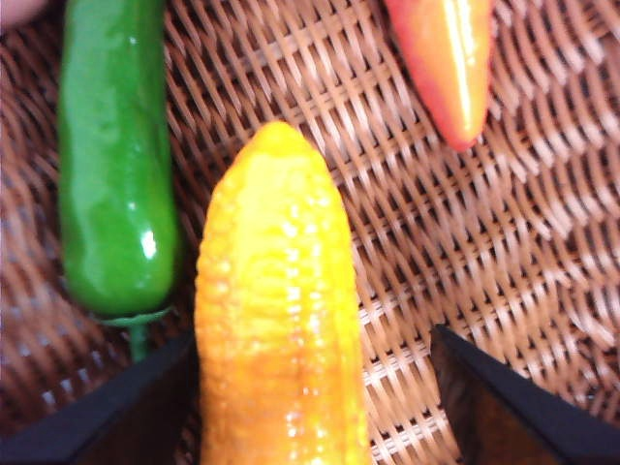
Query: Distance from the end of the fingers to the red-orange carrot, please. Roughly is fine. Answer in a sentence.
Result: Distance is 9 centimeters.
Query: Is the basket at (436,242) still farther away than 1.3 centimeters along the line the tool tip is pointing? Return a boolean.
Result: True
Query: My hand camera: how far up or down to the orange-yellow corn from my aim? Roughly is fine. Tell me briefly.
Result: 2 centimeters up in the tool frame.
Query: how far from the green pepper are the gripper tips right now
Roughly is fine. Tell me briefly.
Result: Around 7 centimeters to the green pepper.
Query: Left/right offset of the basket with respect to the end effector? Roughly is fine. Tell me briefly.
Result: Just about 4 centimeters right.
